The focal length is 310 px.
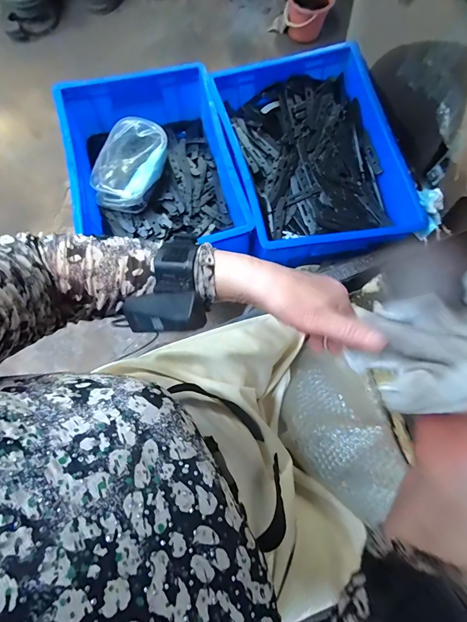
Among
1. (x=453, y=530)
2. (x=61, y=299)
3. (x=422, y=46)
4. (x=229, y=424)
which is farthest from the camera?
(x=422, y=46)

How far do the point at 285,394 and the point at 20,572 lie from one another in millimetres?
546

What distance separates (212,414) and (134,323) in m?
0.162

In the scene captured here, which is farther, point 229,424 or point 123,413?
point 229,424

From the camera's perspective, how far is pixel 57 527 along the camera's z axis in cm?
14.6

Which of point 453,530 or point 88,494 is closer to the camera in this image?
point 88,494

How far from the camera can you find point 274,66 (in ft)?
2.129

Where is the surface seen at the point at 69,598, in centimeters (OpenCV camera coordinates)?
(-7.0, 12.3, 13.5)

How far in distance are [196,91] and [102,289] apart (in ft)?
2.067

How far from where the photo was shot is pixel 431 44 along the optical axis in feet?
1.559

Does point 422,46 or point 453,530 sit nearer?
point 453,530

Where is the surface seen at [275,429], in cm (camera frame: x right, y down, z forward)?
(7.9, 22.4, 59.5)

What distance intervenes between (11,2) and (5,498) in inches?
93.28

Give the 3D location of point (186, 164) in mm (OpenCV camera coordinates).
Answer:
(-103, -322, 693)

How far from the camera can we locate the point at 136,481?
0.176 m

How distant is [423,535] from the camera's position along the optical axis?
0.214m

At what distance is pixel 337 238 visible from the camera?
1.764 feet

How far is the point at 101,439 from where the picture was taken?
0.582 feet

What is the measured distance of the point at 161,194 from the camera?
66.7 cm

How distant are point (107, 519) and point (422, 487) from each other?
21.3cm

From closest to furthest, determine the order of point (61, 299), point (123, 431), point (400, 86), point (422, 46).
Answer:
point (123, 431) < point (61, 299) < point (422, 46) < point (400, 86)

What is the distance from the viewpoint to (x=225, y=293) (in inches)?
11.19

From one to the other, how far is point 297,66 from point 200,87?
0.208 metres
